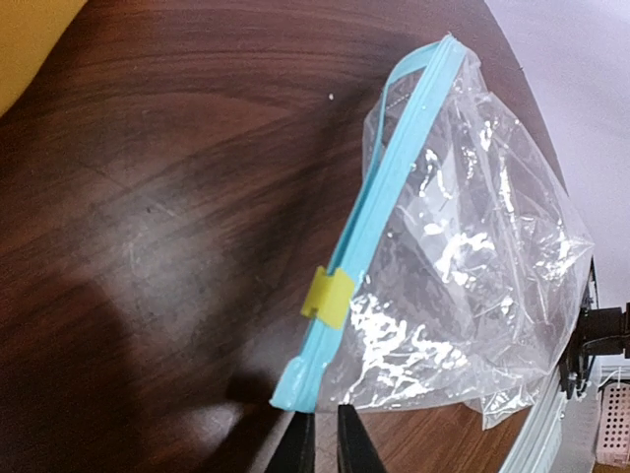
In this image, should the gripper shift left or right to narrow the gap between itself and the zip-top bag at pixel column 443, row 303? Right.
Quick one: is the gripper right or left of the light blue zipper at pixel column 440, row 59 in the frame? Left.
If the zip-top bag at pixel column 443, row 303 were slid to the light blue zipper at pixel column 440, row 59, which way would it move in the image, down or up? Up.
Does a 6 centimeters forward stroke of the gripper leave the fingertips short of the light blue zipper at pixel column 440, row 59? Yes.
